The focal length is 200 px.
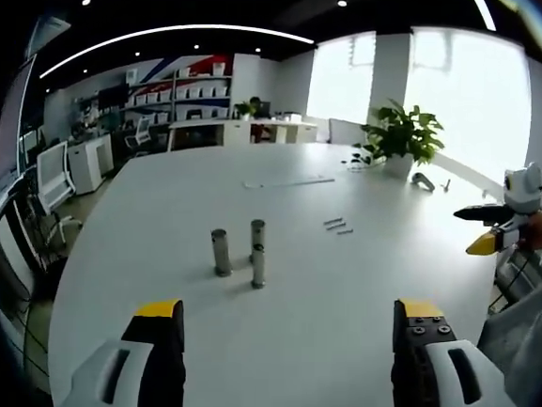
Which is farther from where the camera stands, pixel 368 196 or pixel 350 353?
pixel 368 196

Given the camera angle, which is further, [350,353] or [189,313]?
[189,313]

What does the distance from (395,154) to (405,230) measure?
21.10 inches

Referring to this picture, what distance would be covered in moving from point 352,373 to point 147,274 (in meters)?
0.287

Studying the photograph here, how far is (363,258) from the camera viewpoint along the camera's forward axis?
29.4 cm

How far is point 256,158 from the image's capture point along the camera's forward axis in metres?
0.788

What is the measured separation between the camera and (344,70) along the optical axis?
2821mm

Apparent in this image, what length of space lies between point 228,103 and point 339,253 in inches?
195.75

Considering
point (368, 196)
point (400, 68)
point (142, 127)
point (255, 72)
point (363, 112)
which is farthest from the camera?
point (255, 72)

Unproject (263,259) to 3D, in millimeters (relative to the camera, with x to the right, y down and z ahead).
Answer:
(-9, 67, 230)

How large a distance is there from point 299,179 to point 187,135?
14.762ft

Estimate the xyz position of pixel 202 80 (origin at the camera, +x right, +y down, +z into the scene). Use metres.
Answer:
(-1.730, -3.034, 4.013)

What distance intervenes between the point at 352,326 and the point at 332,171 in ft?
1.974

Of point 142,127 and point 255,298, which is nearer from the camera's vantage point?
point 255,298

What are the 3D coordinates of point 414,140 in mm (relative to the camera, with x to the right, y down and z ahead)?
(611, -286, 664)

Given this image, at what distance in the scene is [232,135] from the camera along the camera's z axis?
2.671m

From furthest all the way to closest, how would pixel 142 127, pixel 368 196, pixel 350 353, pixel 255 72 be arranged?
pixel 255 72 → pixel 142 127 → pixel 368 196 → pixel 350 353

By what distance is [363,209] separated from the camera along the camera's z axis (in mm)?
457

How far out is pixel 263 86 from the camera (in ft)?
15.210

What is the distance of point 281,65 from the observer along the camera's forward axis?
448.1 centimetres

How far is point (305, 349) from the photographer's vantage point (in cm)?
16.3

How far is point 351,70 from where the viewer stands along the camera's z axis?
268.6cm

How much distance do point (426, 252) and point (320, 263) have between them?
0.244 m
